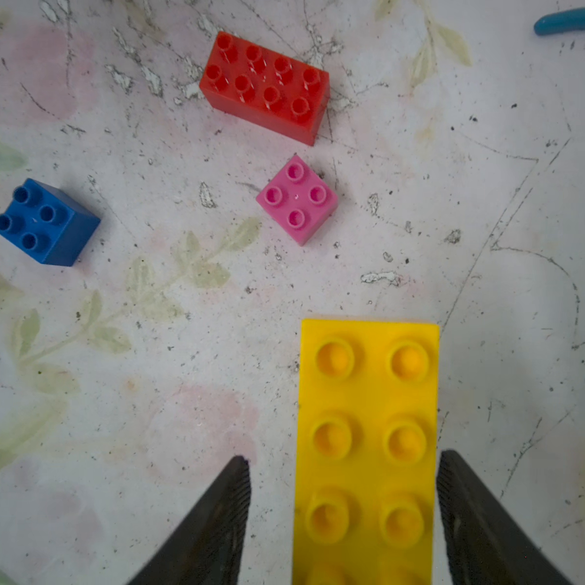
to get to the yellow oblong brick seen at (365, 445), which way does the gripper go and how far on each axis
=> right 0.005 metres / up 0.025 metres / back 0.012 metres
